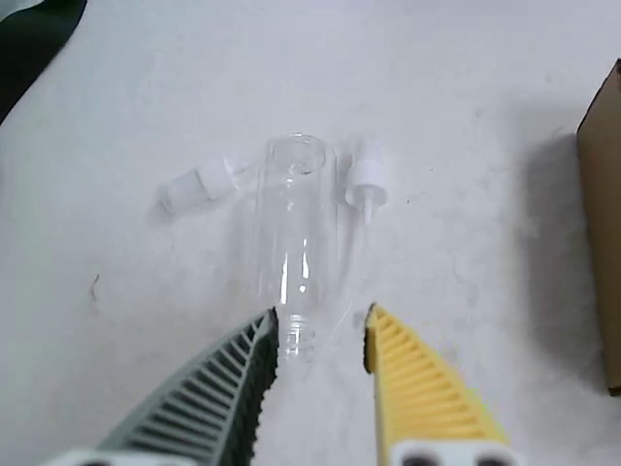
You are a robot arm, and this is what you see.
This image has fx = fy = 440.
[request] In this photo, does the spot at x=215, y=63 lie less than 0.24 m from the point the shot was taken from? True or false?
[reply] False
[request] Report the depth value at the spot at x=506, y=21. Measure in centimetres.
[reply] 32.2 cm
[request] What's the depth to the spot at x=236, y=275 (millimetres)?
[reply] 244 mm
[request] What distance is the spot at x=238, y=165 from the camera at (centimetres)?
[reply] 27.7 cm
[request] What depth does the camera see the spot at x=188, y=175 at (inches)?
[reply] 10.7 in
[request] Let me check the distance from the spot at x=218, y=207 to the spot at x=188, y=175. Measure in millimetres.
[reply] 30 mm
